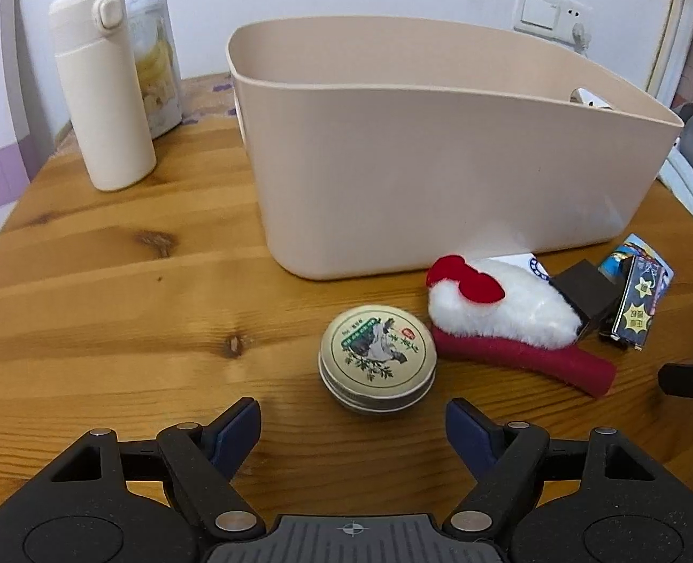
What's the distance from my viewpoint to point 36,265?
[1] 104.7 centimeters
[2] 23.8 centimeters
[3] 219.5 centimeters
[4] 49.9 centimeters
[2]
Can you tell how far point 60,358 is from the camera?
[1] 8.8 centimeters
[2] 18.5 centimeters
[2]
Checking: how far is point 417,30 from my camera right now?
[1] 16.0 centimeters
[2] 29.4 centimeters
[2]
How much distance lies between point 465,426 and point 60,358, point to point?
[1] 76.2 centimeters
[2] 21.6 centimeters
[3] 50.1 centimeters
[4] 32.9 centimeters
[2]
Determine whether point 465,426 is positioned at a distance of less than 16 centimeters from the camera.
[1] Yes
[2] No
[1]
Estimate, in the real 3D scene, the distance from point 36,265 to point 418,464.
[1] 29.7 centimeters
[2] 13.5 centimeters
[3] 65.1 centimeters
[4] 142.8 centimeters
[1]
